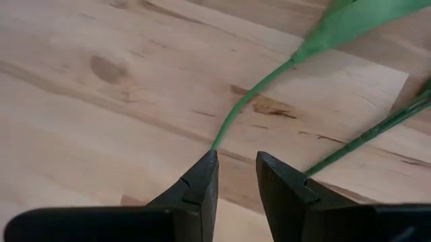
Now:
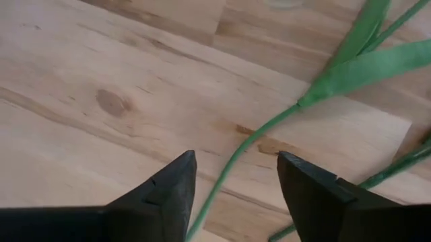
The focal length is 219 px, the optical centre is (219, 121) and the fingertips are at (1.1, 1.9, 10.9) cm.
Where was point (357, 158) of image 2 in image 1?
[352, 113]
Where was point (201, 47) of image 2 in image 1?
[192, 6]
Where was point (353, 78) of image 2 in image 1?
[347, 28]
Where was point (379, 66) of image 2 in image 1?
[374, 11]
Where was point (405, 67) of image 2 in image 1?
[401, 12]
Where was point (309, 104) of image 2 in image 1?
[303, 59]
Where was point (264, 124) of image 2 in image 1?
[259, 83]
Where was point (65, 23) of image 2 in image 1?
out of view
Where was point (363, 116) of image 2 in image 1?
[361, 71]
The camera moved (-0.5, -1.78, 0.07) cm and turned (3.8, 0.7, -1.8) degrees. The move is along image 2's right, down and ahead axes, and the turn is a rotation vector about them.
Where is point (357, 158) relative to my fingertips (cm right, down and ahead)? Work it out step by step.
Same point in image 1: (352, 113)
Lens distortion: small
With the camera's turn undone = (352, 113) rotated by (-3.8, -0.7, 1.8) degrees = (348, 132)
Disparity in y = 132 - 158 = -26 px
Pixels from centre = 132 - 121 = 11 px
Depth = (focal length * move down - pixels from centre * move ahead) / disparity = (219 * (-1.78) - 11 * 0.07) / (-26) = (-389.82 - 0.77) / (-26) = -390.59 / (-26) = 15.0 cm
Right of the camera = (x - centre x) * depth / focal length = (357 - 219) * 15.0 / 219 = 9.5 cm
Down from the camera = (y - centre y) * depth / focal length = (158 - 121) * 15.0 / 219 = 2.5 cm
Offset = (right, down, depth) - fingertips = (9.5, 2.5, 15.0) - (1.1, 1.9, 10.9) = (8.4, 0.6, 4.1) cm
Would closing now pinch that exact spot? no
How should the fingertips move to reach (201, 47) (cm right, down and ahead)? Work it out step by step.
Same point in image 1: (192, 6)
Lens distortion: small
With the camera's turn undone = (192, 6) rotated by (-3.8, -0.7, 1.8) degrees = (193, 23)
Disparity in y = 23 - 47 = -24 px
Pixels from centre = 23 - 121 = -98 px
Depth = (focal length * move down - pixels from centre * move ahead) / disparity = (219 * (-1.78) - (-98) * 0.07) / (-24) = (-389.82 - (-6.86)) / (-24) = -382.96 / (-24) = 16.0 cm
Right of the camera = (x - centre x) * depth / focal length = (201 - 219) * 16.0 / 219 = -1.3 cm
Down from the camera = (y - centre y) * depth / focal length = (47 - 121) * 16.0 / 219 = -5.4 cm
Offset = (right, down, depth) - fingertips = (-1.3, -5.4, 16.0) - (1.1, 1.9, 10.9) = (-2.4, -7.3, 5.1) cm
Would closing now pinch that exact spot? no
